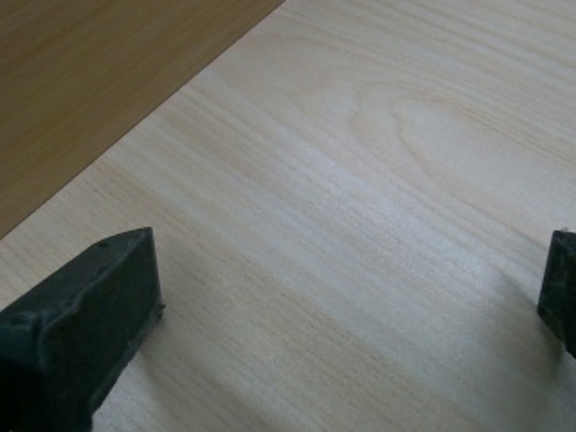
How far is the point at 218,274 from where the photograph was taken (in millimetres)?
102

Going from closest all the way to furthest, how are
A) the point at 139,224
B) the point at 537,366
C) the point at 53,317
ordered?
the point at 53,317
the point at 537,366
the point at 139,224

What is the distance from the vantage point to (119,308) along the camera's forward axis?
7.0 cm

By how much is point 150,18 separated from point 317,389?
0.106 meters

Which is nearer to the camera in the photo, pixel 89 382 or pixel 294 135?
pixel 89 382

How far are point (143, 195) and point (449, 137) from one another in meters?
0.092

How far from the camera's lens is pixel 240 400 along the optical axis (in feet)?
0.289

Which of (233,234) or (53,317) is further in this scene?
(233,234)

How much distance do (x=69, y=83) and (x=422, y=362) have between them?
110 millimetres

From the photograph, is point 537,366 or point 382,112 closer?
point 537,366

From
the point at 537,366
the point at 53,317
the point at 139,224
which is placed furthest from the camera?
the point at 139,224

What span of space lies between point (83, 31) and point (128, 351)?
7.6 centimetres

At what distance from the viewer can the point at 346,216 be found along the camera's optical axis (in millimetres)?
107

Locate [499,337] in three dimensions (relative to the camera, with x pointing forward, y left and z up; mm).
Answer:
(89, -50, -29)

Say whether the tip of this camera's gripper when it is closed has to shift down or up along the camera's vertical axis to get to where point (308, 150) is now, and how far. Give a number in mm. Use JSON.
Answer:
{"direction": "up", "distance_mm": 26}

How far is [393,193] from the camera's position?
0.360ft

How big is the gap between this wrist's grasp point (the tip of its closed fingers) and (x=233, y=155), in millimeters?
41

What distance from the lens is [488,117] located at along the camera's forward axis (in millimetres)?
120

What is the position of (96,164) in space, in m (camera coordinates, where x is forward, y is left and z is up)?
(0.120, 0.057, 0.015)

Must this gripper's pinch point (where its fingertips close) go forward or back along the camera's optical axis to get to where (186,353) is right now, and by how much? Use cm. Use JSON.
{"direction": "back", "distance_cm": 1.8}

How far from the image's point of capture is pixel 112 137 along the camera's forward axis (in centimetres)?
12.1

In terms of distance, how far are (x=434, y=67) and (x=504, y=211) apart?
0.057 m

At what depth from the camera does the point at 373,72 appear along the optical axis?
13.1 centimetres

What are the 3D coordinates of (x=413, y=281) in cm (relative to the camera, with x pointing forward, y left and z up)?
(9.7, -3.2, -1.7)

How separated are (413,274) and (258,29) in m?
0.105

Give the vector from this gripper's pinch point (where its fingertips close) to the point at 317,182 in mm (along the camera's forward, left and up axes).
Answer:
(1, 7, 16)

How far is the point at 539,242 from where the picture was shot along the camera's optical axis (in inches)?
3.90
